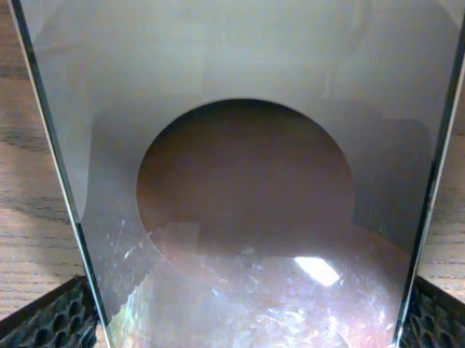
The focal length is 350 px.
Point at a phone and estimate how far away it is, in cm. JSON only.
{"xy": [248, 98], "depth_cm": 7.0}
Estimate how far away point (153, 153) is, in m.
0.07
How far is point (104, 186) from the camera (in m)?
0.08
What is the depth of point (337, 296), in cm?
8.8
